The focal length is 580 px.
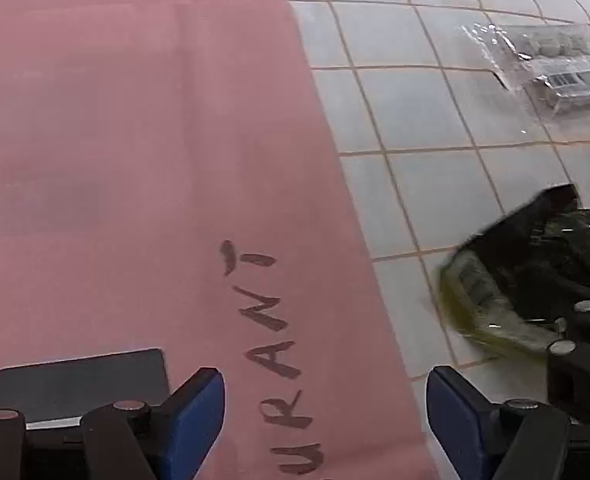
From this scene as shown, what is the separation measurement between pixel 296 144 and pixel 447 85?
92 mm

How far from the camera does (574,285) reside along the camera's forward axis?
20.9cm

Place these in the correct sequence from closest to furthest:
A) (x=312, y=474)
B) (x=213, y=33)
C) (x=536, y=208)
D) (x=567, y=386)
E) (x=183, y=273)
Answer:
(x=567, y=386)
(x=312, y=474)
(x=183, y=273)
(x=536, y=208)
(x=213, y=33)

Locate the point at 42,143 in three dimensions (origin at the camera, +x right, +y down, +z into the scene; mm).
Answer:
(-100, -38, 213)

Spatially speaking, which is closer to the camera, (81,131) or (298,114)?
(81,131)

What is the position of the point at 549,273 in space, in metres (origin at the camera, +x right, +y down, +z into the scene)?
(0.099, 0.013, 0.211)

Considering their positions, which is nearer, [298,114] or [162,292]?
[162,292]

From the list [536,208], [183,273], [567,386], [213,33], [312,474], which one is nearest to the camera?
[567,386]

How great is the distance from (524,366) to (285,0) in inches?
8.13

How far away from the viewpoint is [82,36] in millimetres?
240

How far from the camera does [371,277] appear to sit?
0.717 ft

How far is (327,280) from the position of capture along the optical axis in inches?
8.43

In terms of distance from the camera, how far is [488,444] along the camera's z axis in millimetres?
102

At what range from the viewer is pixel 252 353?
195 mm

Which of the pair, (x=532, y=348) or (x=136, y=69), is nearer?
(x=532, y=348)

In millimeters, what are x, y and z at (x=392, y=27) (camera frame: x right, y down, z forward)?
(50, -111, 286)

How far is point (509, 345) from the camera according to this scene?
0.21 metres

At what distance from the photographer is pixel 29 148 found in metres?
0.21

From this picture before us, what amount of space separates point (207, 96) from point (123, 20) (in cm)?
6.1

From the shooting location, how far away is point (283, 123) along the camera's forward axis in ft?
0.79

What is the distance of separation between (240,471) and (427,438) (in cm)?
6.7

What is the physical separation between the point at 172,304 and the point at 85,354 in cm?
3.5

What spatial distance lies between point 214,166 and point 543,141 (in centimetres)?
16.7
